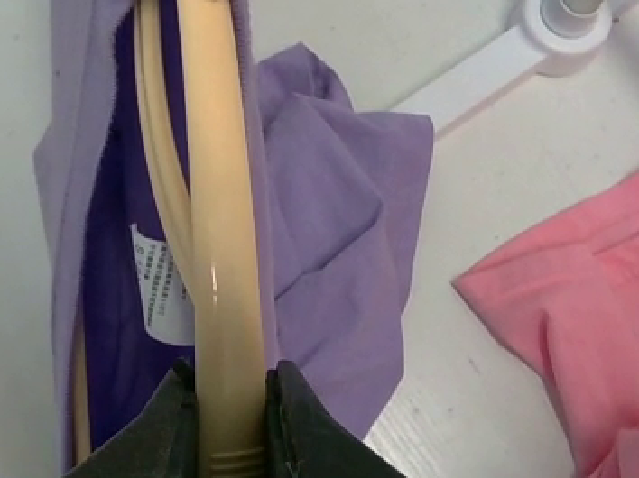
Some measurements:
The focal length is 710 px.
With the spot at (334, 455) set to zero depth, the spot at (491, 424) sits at 32.9 centimeters.
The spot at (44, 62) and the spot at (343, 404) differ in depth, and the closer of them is the spot at (343, 404).
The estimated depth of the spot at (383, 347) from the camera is 41.1 centimeters.
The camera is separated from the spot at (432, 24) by 48.6 centimeters.
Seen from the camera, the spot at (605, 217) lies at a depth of 45.6 centimeters.
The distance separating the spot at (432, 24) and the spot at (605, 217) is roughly 16.6 centimeters.
